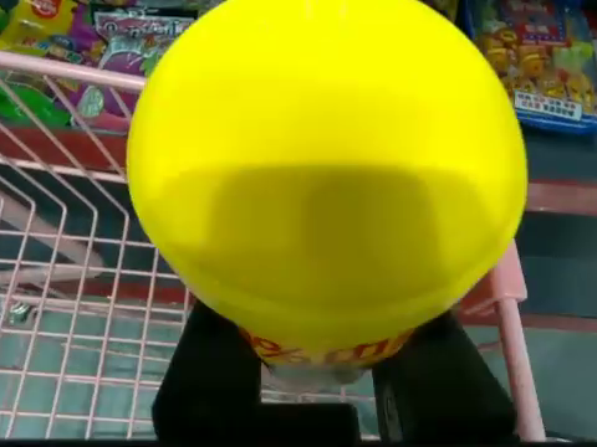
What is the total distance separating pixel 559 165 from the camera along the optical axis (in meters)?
0.449

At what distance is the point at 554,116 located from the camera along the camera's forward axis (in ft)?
1.456

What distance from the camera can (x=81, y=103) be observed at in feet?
1.368

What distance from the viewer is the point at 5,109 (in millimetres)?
397

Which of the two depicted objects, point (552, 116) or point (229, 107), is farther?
point (552, 116)

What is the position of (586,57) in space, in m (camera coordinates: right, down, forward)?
(0.333, -0.193, 0.487)

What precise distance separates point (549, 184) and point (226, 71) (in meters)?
0.468

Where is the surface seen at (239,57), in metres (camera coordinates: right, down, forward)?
(-0.009, -0.025, 0.061)

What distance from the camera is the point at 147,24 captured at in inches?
16.93

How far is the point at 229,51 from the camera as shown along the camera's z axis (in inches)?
2.39

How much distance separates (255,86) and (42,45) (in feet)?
1.532

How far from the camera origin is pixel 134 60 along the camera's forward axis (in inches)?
16.31

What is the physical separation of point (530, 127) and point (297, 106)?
19.38 inches

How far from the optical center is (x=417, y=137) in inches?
2.28

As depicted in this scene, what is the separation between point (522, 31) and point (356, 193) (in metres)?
0.555

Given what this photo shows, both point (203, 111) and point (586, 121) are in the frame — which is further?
point (586, 121)

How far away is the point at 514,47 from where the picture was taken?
0.480m

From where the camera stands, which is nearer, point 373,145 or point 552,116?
point 373,145

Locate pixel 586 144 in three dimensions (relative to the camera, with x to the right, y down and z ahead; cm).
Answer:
(32.0, -8.8, 46.5)

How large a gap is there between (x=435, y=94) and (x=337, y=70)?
15mm
